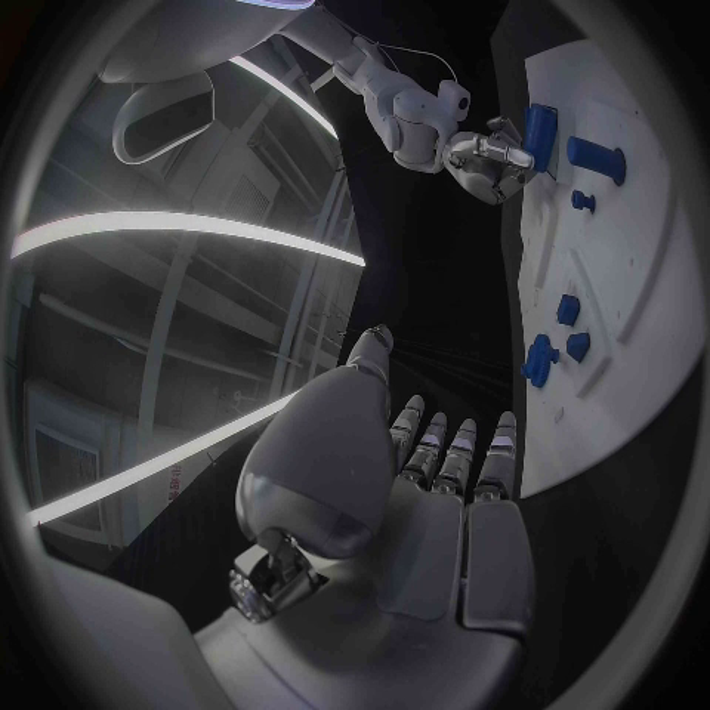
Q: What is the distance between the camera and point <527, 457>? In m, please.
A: Approximately 0.203 m.
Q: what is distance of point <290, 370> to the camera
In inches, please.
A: 124.4 in or so.
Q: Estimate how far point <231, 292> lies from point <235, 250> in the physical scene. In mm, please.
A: That's roughly 395 mm.
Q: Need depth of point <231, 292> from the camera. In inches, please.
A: Looks like 80.4 in.
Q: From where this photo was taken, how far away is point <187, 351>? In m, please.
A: I'd say 1.701 m.
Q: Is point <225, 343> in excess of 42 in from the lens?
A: Yes
